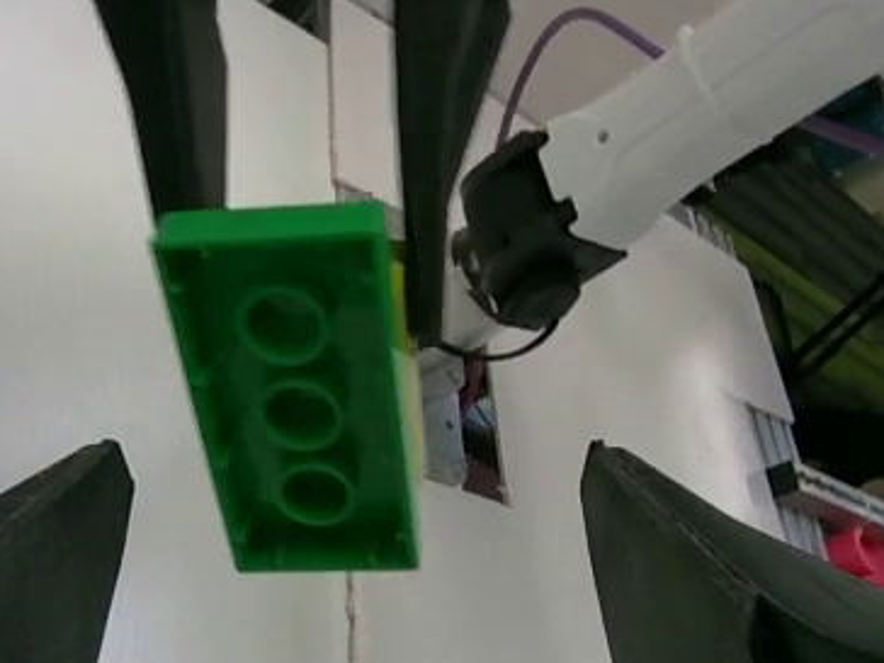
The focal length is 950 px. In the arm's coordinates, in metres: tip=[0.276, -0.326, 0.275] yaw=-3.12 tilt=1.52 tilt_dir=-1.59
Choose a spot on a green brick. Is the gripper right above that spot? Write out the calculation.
Green brick: pixel (292, 384)
Where the gripper would land: (350, 466)
Error right in the image ≈ -0.016 m
Error up in the image ≈ 0.005 m
Image right, in the arm's axes = (cos(yaw), sin(yaw)) = (cos(-3.12), sin(-3.12)) = (-1.000, -0.022)
Image up, in the arm's axes = (-sin(yaw), cos(yaw)) = (0.022, -1.000)
Move = error right × image right + error up × image up = -0.016 × (-1.000, -0.022) + 0.005 × (0.022, -1.000) = (0.016, -0.005) m
Goal = tip + move = (0.276, -0.326) + (0.016, -0.005) = (0.292, -0.331) m
Distance to move = √(0.016² + (-0.005)²) = 0.017 m
Lined up (within 0.02 m)? 0.017 < 0.02, so yes
